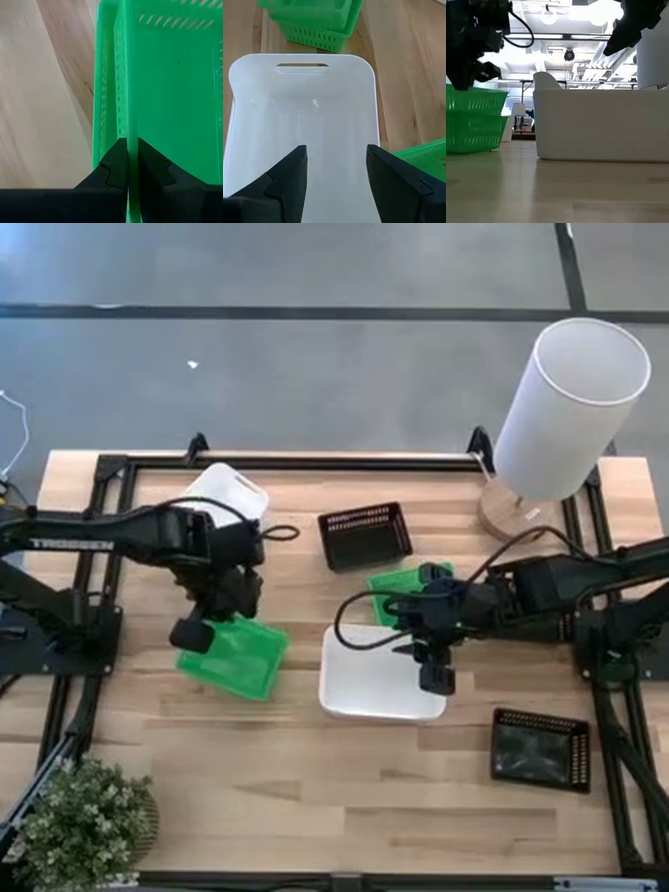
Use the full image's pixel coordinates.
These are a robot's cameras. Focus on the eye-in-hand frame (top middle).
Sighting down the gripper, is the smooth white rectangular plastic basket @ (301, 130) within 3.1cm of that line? No.
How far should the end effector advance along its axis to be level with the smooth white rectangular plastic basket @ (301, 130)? Approximately 6.5in.
